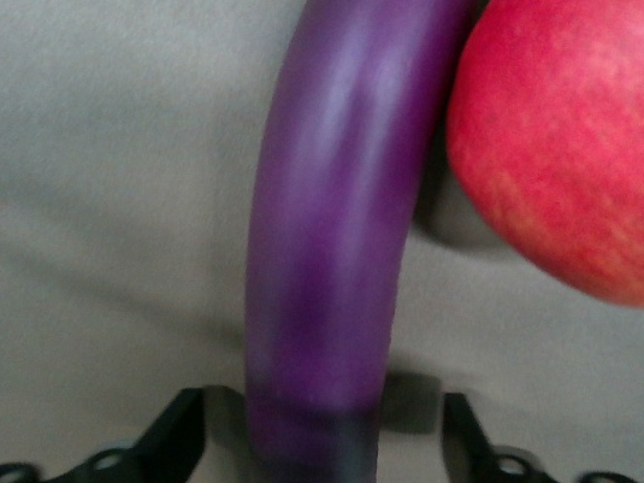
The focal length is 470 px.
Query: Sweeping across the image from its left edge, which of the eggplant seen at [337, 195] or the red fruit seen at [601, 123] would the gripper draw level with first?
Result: the eggplant
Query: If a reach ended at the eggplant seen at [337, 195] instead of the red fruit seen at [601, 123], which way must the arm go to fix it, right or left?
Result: right
